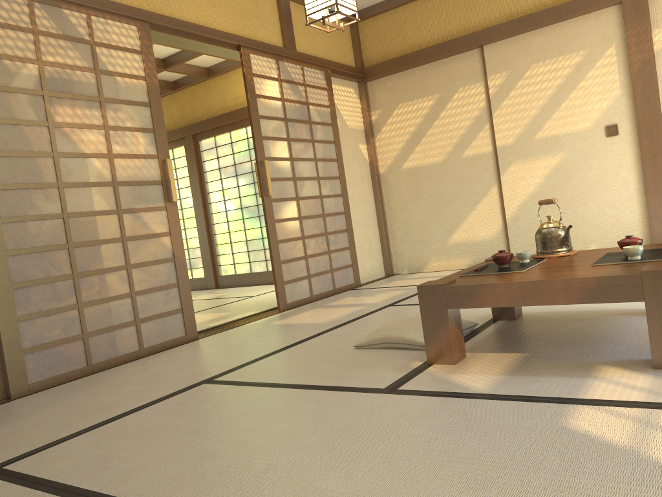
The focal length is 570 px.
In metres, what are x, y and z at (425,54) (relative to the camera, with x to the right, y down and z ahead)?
(0.99, -2.05, 6.04)

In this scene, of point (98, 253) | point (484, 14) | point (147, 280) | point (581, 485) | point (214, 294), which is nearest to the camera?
point (581, 485)

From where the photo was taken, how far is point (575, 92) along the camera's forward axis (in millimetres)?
5330

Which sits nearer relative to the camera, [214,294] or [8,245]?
[8,245]

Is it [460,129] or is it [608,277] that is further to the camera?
[460,129]

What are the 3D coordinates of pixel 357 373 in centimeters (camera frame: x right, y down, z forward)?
(12, 55, 254)

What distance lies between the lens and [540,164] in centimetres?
558

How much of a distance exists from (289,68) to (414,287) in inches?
91.5

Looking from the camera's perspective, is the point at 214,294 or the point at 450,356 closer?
the point at 450,356

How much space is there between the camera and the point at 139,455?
1.90 metres

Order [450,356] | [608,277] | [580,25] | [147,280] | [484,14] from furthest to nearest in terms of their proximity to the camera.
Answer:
[484,14] → [580,25] → [147,280] → [450,356] → [608,277]

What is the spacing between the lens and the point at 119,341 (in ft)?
11.8

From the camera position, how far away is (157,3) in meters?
4.25

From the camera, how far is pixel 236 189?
7.88 metres

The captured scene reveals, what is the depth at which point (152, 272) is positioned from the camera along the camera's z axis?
12.7 ft

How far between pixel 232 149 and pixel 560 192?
14.2ft

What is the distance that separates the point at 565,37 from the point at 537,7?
16.0 inches

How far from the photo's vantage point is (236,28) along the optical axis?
16.2ft

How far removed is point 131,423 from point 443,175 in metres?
4.63

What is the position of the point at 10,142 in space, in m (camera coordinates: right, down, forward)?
(-1.77, -0.59, 3.17)

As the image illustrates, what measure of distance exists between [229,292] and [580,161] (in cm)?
435

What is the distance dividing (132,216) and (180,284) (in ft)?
1.92

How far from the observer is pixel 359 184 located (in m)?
6.35
